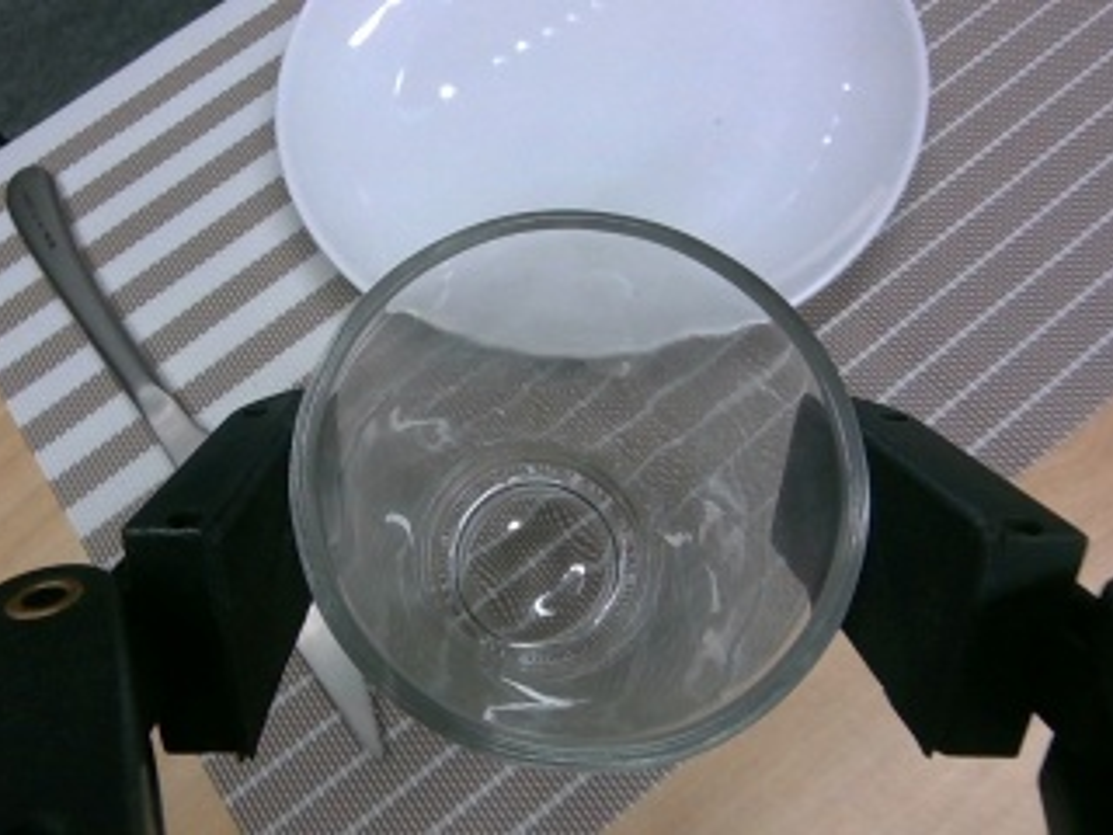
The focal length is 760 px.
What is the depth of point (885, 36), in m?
0.229
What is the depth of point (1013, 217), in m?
0.222
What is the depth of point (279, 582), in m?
0.087
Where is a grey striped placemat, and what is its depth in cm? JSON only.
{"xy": [1045, 269], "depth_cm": 21.6}
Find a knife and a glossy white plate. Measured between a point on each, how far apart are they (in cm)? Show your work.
Knife: pixel (36, 207), depth: about 25.8 cm
Glossy white plate: pixel (718, 116), depth: about 23.6 cm
Gap across the image: about 22.9 cm
Depth gap = 25.8 - 23.6 = 2.2 cm
Straight-line distance = sqrt(gap across the image^2 + depth gap^2) = sqrt(22.9^2 + 2.2^2) = 23.0 cm
